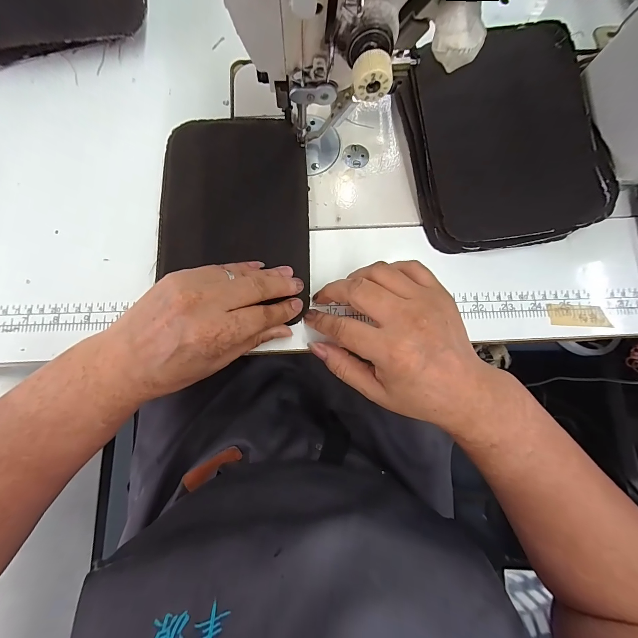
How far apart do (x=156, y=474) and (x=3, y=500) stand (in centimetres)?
20.2

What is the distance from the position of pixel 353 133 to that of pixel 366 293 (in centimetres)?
17.9

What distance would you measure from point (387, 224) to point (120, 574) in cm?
31.7

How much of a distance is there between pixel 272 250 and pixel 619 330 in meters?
0.301

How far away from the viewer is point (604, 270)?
0.275 m

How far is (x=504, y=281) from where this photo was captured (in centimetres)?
26.8

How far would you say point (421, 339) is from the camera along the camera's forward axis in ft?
0.644

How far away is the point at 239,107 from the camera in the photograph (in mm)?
291

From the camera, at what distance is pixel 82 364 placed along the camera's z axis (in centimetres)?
19.0

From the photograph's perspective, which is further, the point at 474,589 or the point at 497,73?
the point at 497,73

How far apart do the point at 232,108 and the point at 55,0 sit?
177 mm

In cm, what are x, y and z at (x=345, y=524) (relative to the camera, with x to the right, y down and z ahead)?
(1.8, 14.6, 21.8)

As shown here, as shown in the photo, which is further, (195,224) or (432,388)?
(195,224)

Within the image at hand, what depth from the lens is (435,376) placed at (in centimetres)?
20.1

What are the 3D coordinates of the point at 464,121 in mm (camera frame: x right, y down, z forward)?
(127, -174, 270)

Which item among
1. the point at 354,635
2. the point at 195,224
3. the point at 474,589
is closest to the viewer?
the point at 354,635

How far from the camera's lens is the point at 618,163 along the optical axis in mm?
269

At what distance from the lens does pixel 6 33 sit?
10.62 inches

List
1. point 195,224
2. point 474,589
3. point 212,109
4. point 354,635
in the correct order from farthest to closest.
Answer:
point 212,109
point 195,224
point 474,589
point 354,635

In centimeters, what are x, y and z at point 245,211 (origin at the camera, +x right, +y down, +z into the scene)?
(-6.5, -9.4, 26.3)

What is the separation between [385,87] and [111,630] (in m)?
0.315

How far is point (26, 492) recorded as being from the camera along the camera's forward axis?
18.1cm
